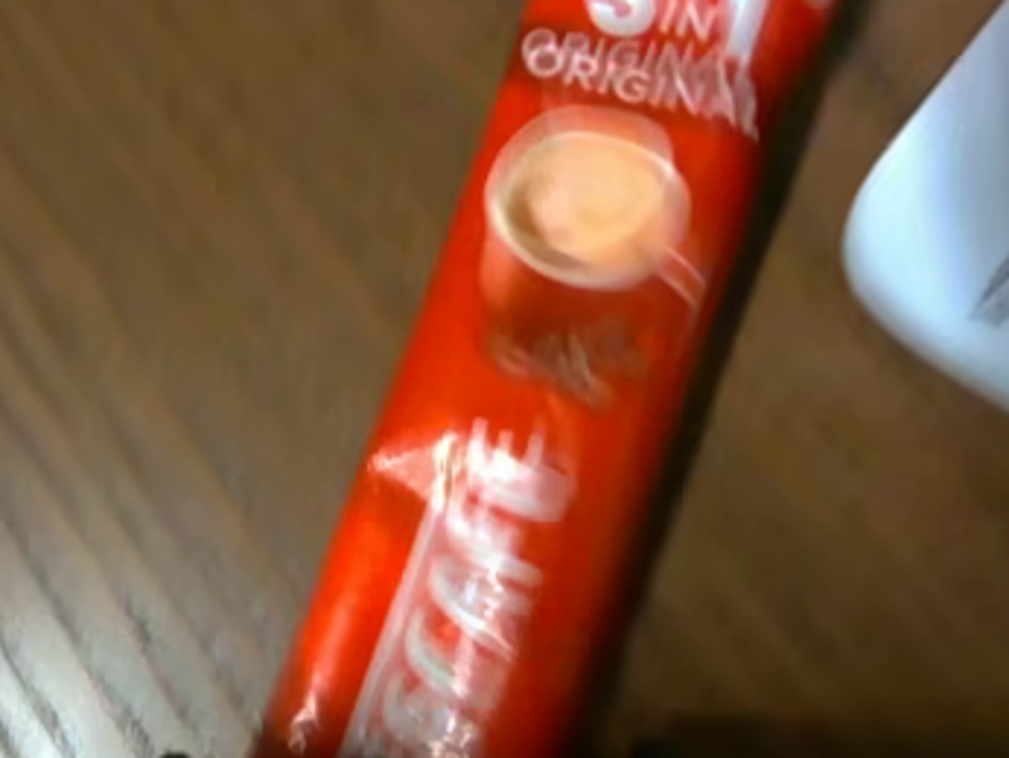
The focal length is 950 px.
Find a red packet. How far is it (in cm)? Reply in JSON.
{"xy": [424, 704], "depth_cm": 8.6}
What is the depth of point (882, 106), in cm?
10.4
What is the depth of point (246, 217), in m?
0.112
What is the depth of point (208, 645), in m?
0.107
